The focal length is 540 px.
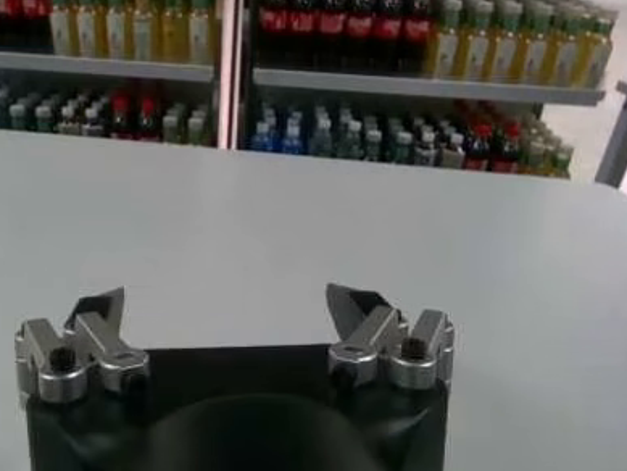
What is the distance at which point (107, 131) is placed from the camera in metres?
1.43

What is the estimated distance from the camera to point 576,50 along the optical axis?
54.95 inches

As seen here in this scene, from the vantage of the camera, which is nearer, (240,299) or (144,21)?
(240,299)

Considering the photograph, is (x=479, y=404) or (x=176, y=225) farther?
(x=176, y=225)

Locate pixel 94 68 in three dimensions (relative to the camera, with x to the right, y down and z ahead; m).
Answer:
(-0.568, -0.433, 1.311)

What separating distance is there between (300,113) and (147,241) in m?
1.19

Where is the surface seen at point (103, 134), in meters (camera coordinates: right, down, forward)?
(-0.587, -0.282, 1.427)

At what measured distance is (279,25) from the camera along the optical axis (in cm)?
132.4

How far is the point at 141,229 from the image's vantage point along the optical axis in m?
0.43

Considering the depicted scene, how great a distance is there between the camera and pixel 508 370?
0.34 meters

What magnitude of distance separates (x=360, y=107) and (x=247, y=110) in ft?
1.33

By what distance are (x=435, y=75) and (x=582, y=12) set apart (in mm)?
366

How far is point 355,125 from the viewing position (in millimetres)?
1433

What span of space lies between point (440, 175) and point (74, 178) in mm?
389

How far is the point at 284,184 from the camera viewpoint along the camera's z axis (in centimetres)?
54.1

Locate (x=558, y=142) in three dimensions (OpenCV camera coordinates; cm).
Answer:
(64.5, -24.9, 151.7)

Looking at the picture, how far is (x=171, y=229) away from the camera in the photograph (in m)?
0.43

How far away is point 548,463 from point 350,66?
123.0 cm

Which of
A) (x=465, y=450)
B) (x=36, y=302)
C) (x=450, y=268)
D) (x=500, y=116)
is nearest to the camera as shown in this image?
(x=465, y=450)

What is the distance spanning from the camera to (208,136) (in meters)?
1.46

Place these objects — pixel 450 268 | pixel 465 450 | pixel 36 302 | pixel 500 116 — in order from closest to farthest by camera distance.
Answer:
1. pixel 465 450
2. pixel 36 302
3. pixel 450 268
4. pixel 500 116

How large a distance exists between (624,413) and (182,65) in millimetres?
1257
